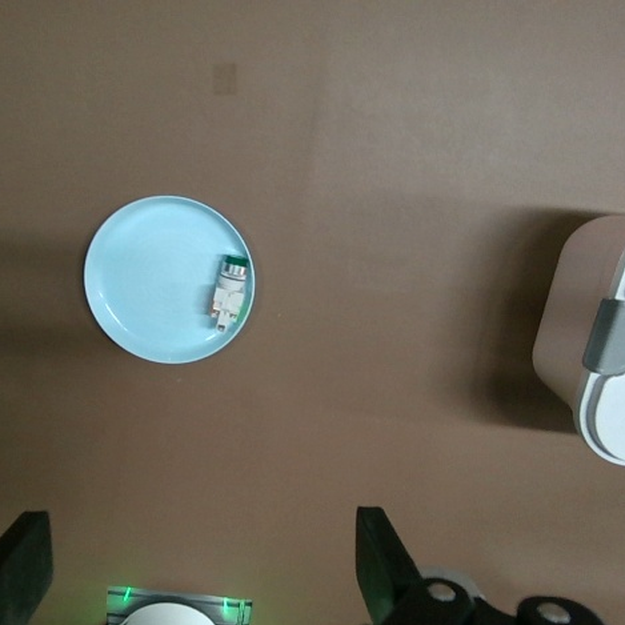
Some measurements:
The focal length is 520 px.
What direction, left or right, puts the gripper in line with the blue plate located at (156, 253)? left
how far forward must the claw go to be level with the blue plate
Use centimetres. 41.1cm
